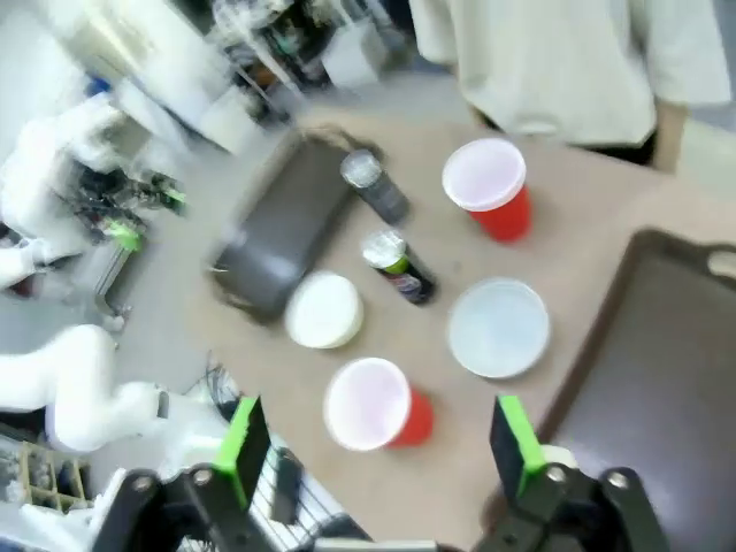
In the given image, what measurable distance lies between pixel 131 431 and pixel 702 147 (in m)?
1.97

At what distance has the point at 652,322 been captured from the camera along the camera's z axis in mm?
387

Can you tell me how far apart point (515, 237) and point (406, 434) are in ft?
0.94

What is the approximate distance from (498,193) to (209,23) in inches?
179.51

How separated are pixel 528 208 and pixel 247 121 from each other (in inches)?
134.49

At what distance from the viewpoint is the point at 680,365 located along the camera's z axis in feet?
1.15

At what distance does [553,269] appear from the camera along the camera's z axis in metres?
0.49

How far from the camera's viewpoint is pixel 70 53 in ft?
9.36

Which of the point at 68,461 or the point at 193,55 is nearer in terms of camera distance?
the point at 68,461

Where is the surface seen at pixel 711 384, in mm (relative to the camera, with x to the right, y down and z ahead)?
(356, 105, 320)

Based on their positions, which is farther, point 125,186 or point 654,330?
point 125,186

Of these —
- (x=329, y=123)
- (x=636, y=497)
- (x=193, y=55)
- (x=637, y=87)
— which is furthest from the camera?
(x=193, y=55)

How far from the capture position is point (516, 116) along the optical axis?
1.951 ft

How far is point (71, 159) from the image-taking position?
0.45 meters

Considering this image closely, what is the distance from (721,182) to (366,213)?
1.33 m

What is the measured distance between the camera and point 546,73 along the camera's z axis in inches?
19.27

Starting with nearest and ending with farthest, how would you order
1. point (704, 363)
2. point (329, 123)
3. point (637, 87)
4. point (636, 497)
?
1. point (636, 497)
2. point (704, 363)
3. point (637, 87)
4. point (329, 123)

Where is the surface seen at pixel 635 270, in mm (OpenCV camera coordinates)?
(312, -16, 420)

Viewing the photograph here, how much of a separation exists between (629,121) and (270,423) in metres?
0.70

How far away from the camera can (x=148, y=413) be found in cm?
72.6

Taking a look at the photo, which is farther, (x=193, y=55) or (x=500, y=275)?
(x=193, y=55)

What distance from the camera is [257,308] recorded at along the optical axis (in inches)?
29.59

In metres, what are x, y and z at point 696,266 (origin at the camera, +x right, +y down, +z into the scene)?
(0.374, -0.021, 0.372)
